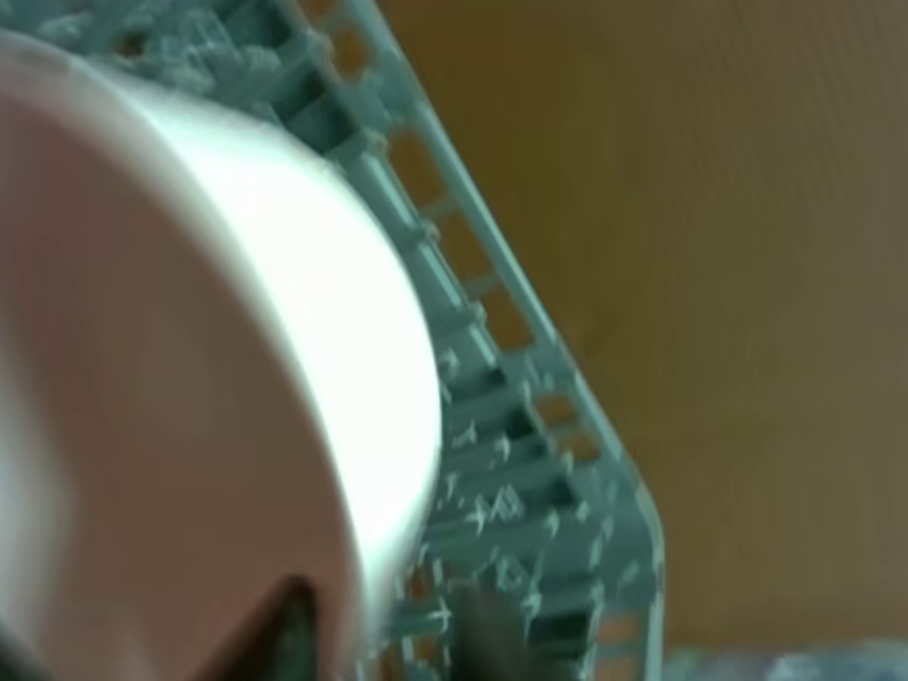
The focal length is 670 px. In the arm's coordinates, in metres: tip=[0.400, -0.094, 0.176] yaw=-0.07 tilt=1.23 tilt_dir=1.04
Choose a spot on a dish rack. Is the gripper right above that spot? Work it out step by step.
Dish rack: at (541, 527)
Going straight down, the gripper lands at: (37, 675)
Offset right in the image ≈ 0.321 m
Offset up in the image ≈ 0.131 m
Image right, in the arm's axes = (cos(yaw), sin(yaw)) = (cos(-0.07), sin(-0.07)) = (0.998, -0.070)
Image up, in the arm's axes = (-sin(yaw), cos(yaw)) = (0.070, 0.998)
Move = offset right × image right + offset up × image up = 0.321 × (0.998, -0.070) + 0.131 × (0.070, 0.998) = (0.330, 0.108) m
New position = tip + move = (0.400, -0.094) + (0.330, 0.108) = (0.730, 0.014) m
Length of the move = √(0.330² + 0.108²) = 0.347 m
Lined up (within 0.02 m)? 0.347 ≥ 0.02, so no
